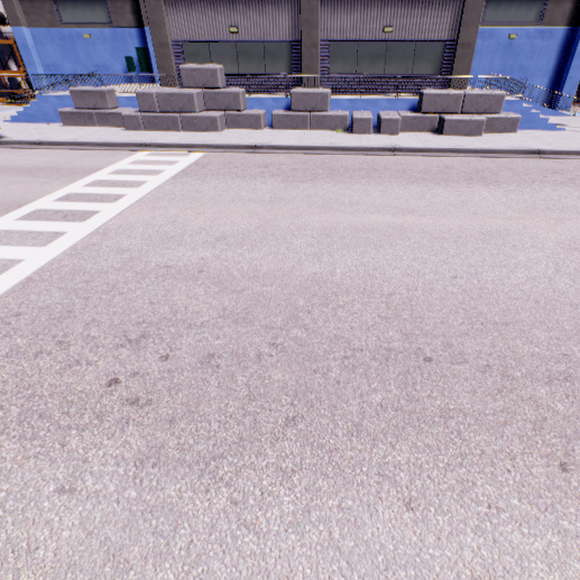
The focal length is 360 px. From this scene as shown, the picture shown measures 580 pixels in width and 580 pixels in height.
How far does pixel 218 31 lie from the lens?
19401mm

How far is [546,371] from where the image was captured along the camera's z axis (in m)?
4.54

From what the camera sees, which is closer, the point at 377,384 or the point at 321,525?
the point at 321,525

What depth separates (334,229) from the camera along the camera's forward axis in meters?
8.67

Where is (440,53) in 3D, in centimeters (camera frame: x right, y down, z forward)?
(797, -1244, 1846)

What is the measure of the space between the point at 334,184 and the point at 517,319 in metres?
7.66

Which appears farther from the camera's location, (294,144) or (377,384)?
(294,144)

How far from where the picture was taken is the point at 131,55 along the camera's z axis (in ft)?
92.1

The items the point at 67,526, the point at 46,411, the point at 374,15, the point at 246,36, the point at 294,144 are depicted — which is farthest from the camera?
the point at 246,36

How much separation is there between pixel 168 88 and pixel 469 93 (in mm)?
15292

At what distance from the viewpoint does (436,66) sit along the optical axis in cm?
1879

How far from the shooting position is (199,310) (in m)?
6.06

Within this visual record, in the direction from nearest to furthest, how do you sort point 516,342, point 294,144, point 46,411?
point 46,411 < point 516,342 < point 294,144

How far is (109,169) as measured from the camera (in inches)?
541

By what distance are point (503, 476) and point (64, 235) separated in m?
9.67

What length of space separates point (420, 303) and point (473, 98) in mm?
16003

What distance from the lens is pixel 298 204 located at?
1018 cm

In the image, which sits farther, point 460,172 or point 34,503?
point 460,172

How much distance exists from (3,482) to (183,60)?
880 inches

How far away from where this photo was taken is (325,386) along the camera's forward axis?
14.9 ft

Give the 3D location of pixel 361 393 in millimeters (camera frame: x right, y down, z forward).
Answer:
(913, 1293, 4418)

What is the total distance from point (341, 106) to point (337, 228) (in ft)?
43.0

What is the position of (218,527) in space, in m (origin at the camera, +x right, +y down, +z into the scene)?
(-0.63, 2.12, 3.24)
